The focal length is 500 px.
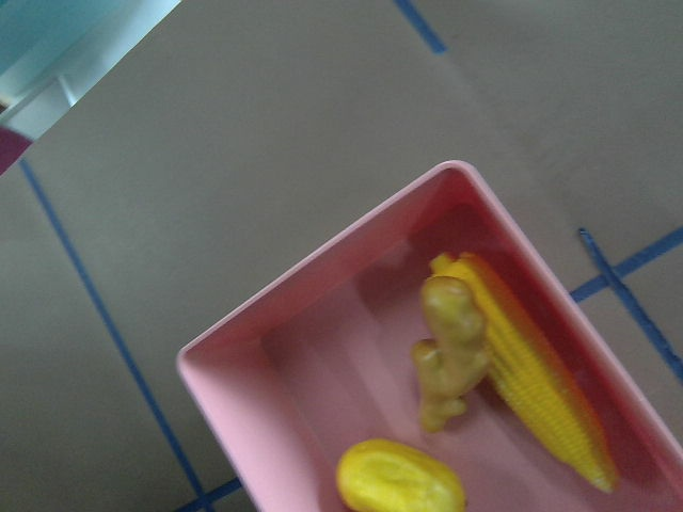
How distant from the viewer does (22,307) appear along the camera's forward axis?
1.769ft

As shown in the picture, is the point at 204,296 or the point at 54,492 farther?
the point at 54,492

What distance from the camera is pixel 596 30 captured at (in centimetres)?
36.0

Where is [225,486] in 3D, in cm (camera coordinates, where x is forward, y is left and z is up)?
(46.3, 10.9, -21.3)

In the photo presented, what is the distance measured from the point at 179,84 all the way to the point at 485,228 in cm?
31.3

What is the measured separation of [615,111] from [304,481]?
35.5cm

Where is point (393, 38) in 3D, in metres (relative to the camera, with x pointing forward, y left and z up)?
(0.407, -0.042, 0.180)

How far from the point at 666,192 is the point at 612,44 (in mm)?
114

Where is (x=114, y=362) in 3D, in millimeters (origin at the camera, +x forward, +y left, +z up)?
(502, 230, -104)

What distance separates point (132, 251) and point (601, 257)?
0.417 metres

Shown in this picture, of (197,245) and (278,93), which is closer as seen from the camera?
(278,93)

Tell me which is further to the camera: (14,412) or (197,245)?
(14,412)

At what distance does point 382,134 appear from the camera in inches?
16.16

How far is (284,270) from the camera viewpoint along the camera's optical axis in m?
0.442

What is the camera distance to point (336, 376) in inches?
16.62

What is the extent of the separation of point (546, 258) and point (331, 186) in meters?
0.182

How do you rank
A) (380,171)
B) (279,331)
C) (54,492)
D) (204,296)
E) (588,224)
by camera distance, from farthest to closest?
(54,492) → (204,296) → (279,331) → (380,171) → (588,224)

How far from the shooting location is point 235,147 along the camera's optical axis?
45.4cm

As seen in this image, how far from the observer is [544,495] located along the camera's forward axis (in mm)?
371

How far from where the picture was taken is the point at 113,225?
49.8 cm

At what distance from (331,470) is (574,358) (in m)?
0.214

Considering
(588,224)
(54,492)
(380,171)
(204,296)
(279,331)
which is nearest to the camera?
(588,224)

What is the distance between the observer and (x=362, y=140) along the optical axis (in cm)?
41.6
